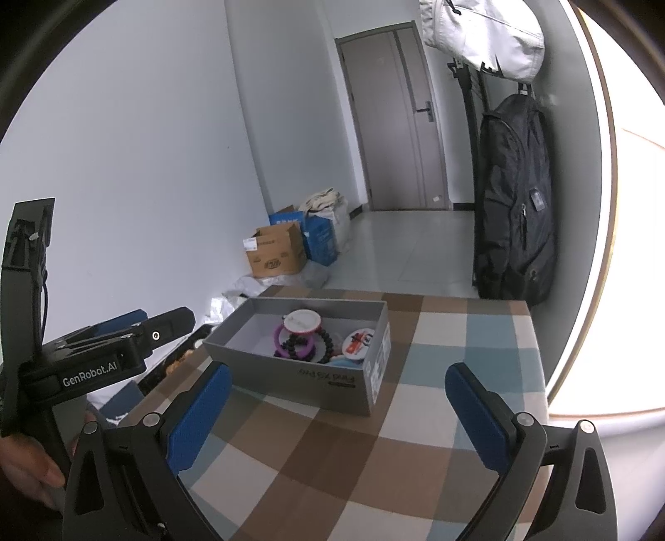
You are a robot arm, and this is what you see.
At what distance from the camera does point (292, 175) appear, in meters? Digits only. 1.611
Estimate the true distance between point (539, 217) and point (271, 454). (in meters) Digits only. 0.505
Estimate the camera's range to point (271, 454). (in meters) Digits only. 0.184
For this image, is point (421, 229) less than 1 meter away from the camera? no
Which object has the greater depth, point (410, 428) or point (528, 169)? point (528, 169)
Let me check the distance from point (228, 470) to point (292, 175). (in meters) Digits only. 1.733
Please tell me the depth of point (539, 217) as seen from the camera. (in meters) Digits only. 0.329
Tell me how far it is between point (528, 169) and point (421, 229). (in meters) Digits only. 1.625
